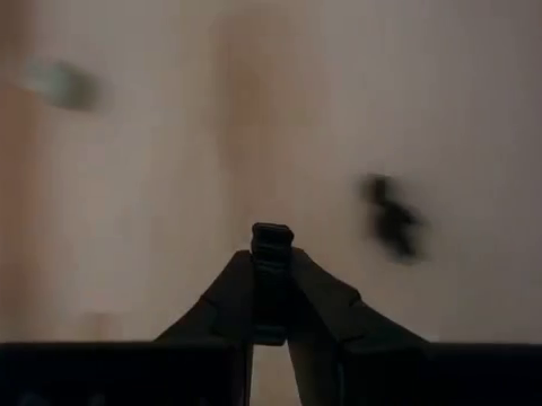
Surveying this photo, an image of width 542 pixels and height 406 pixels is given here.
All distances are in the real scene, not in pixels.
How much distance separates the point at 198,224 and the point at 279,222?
0.126ft

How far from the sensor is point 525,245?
13.9 centimetres

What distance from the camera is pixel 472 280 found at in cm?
14.3

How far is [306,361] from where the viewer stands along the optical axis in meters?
0.08

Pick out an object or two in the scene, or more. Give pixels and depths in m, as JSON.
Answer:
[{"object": "small black trinket", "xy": [396, 226], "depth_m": 0.149}]

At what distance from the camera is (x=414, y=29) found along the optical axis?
0.15 metres

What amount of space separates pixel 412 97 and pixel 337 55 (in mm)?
35

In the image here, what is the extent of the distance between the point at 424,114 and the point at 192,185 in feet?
0.34

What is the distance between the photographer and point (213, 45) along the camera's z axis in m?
0.17

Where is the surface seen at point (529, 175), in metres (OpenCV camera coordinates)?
(0.093, -0.010, 0.139)

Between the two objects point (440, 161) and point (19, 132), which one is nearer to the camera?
point (440, 161)

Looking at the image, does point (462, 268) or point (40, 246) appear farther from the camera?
point (40, 246)

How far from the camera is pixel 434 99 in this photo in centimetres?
14.7

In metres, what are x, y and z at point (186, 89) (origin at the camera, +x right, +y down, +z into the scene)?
(-0.040, -0.054, 0.170)

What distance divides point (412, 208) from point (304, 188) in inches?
1.70

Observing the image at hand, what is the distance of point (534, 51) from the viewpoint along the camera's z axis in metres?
0.14

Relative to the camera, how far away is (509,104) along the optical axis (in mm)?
141
